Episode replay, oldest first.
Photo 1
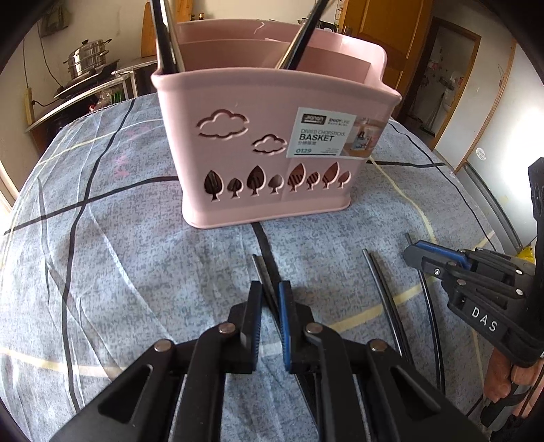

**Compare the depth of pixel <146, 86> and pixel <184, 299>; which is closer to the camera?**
Looks like pixel <184, 299>.

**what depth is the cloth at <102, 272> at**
Approximately 11.4 cm.

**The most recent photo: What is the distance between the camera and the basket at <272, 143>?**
Close to 10.9 cm.

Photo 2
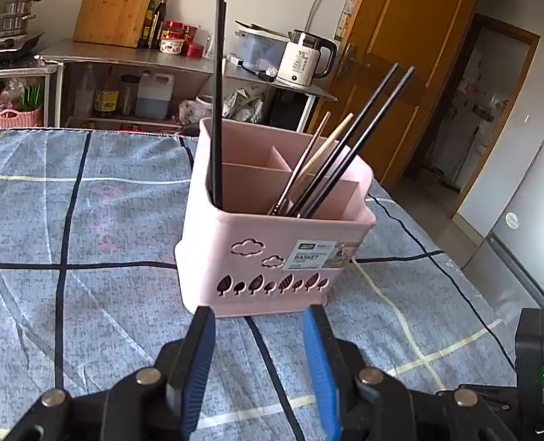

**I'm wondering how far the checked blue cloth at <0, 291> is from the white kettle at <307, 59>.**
126.2 cm or so.

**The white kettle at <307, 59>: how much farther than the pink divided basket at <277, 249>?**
I'd say 92.9 cm.

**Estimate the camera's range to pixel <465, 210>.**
Maybe 265.6 cm.

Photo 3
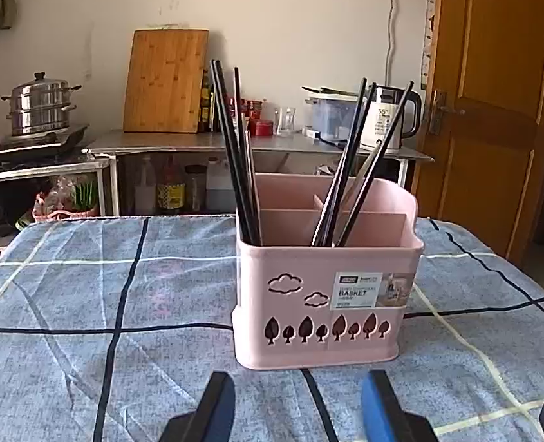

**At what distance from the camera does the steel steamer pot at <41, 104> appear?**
That's 117.9 cm.

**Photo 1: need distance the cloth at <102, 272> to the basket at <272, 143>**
Approximately 14.6 cm.

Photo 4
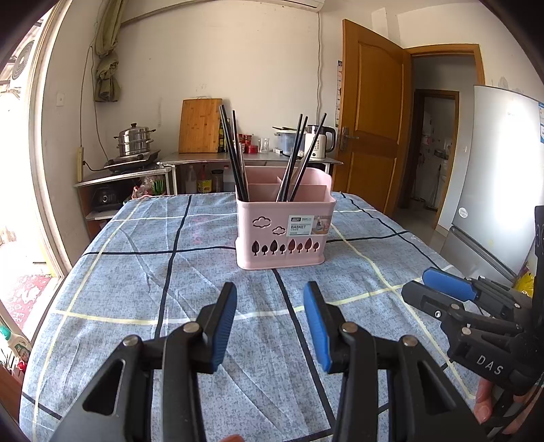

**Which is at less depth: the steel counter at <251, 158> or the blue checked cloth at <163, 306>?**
The blue checked cloth is closer to the camera.

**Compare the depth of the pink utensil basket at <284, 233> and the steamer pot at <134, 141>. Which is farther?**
I think the steamer pot.

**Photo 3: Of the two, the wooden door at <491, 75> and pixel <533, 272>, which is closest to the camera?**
Looks like the wooden door at <491, 75>.

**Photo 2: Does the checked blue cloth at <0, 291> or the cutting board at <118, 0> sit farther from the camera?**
Looks like the cutting board.

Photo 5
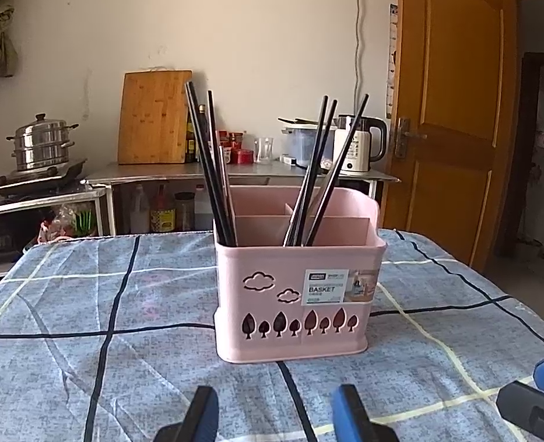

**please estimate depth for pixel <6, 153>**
Its depth is about 138.2 cm.

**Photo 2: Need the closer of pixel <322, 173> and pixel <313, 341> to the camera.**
Pixel <313, 341> is closer to the camera.

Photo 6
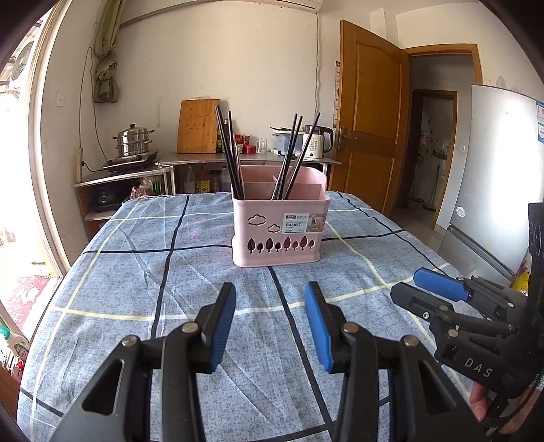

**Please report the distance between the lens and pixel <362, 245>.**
It's about 39.7 cm away.

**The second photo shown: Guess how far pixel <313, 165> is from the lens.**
26.2 cm from the camera.

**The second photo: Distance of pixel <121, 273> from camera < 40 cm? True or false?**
true

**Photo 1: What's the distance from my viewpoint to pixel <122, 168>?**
Roughly 17.4 cm.

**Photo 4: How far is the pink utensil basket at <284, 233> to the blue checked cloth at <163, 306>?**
Around 19.7 cm.

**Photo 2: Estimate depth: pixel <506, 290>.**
It's 85.6 cm away.

